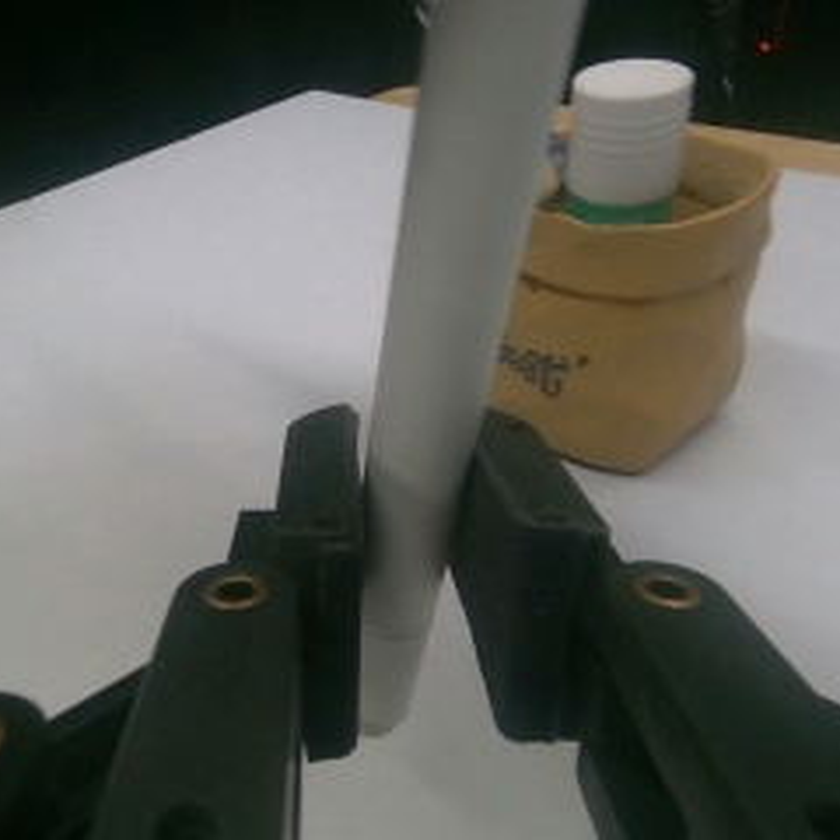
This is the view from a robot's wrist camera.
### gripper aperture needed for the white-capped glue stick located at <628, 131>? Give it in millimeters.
approx. 24 mm

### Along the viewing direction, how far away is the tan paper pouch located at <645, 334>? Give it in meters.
approx. 0.191 m

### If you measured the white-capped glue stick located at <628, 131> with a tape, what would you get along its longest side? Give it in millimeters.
approx. 36 mm

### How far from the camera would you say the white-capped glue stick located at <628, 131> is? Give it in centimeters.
approx. 16.8 cm

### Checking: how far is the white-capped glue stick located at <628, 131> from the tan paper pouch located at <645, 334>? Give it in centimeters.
approx. 5.0 cm

